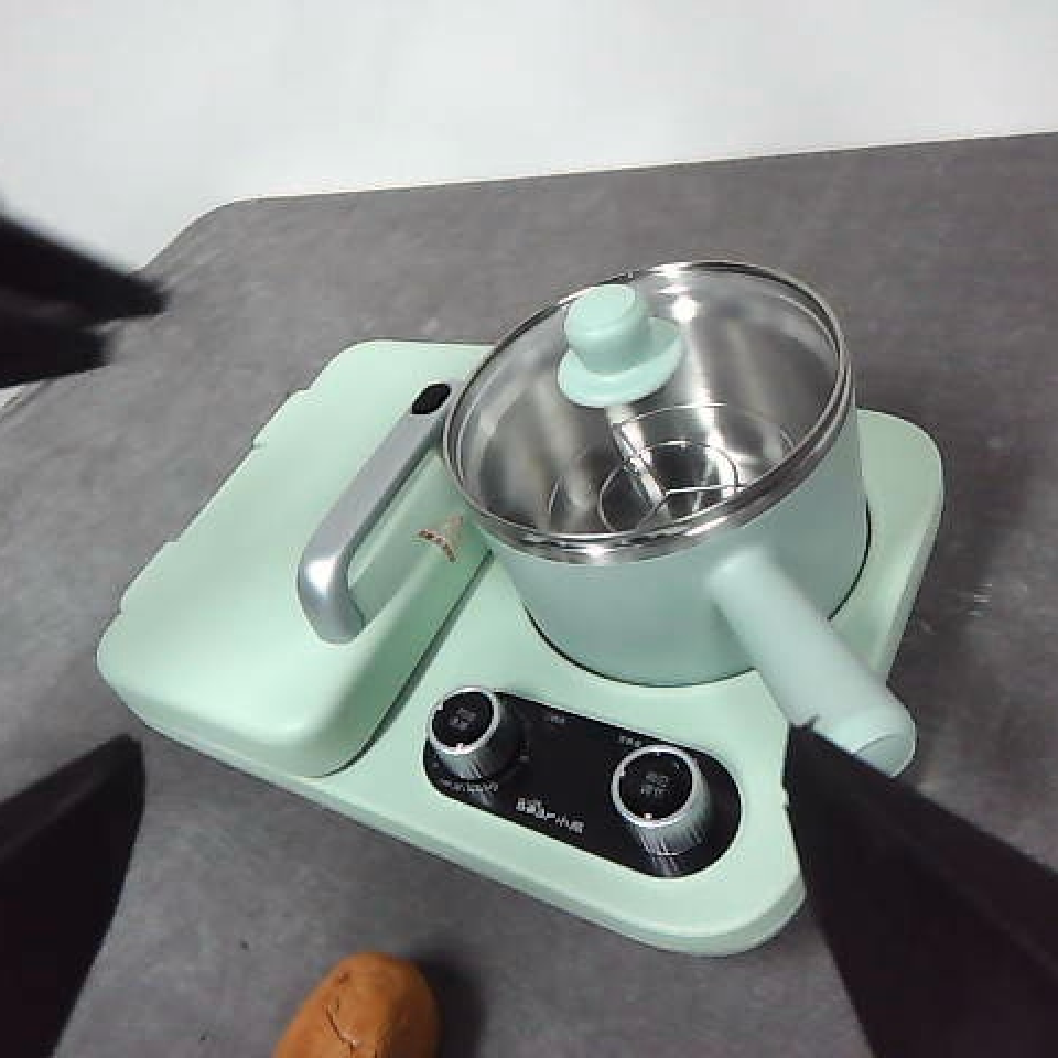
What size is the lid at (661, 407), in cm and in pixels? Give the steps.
Physical size ≈ 15.4 cm
Edges: (457, 484), (841, 340)
Apparent size = sqrt((841 - 457)^2 + (484 - 340)^2) = 410 px
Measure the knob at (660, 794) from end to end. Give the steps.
Physical size ≈ 3.8 cm
Edges: (638, 749), (688, 849)
Apparent size = sqrt((688 - 638)^2 + (849 - 749)^2) = 112 px
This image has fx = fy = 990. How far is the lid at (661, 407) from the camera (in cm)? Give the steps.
Distance from the camera = focal length * physical size / apparent size = 990 * 15.4 / 410 = 37.2 cm
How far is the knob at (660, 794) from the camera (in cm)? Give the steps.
Distance from the camera = focal length * physical size / apparent size = 990 * 3.8 / 112 = 33.6 cm
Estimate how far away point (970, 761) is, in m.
0.390
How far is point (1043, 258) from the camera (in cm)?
56.0
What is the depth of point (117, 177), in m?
1.149
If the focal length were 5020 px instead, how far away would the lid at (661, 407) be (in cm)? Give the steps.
Distance from the camera = focal length * physical size / apparent size = 5020 * 15.4 / 410 = 188.6 cm
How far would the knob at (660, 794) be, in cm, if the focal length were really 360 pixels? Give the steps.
Distance from the camera = focal length * physical size / apparent size = 360 * 3.8 / 112 = 12.2 cm
